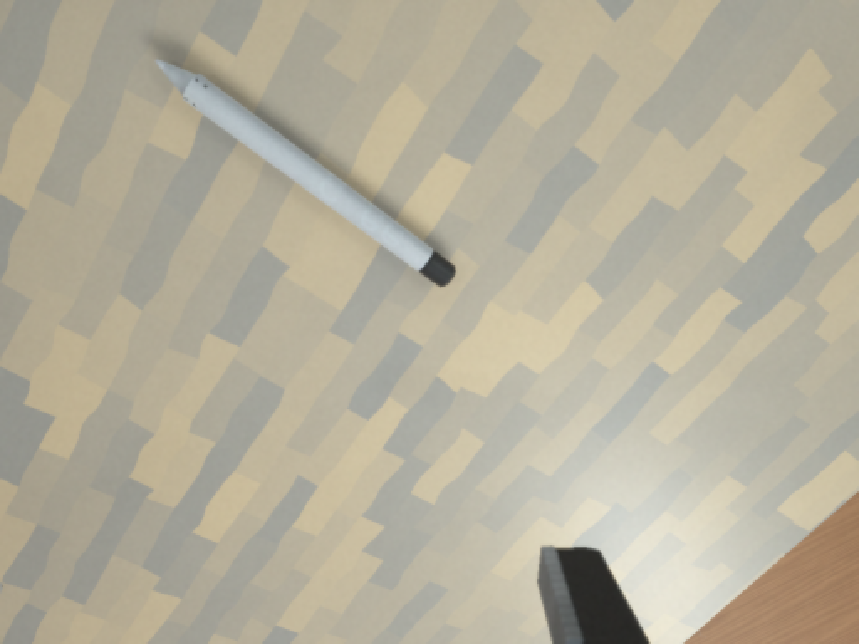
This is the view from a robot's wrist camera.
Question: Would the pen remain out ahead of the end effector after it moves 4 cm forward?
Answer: yes

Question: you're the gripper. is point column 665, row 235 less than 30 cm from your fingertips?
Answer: yes

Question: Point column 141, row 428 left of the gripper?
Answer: yes

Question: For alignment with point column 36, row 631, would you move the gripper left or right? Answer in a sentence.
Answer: Aligning the TCP with point column 36, row 631 requires a shift to the left.

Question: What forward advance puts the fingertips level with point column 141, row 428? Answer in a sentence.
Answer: Along the gripper's pointing direction, point column 141, row 428 lies ahead of the fingertips by 10.1 cm.

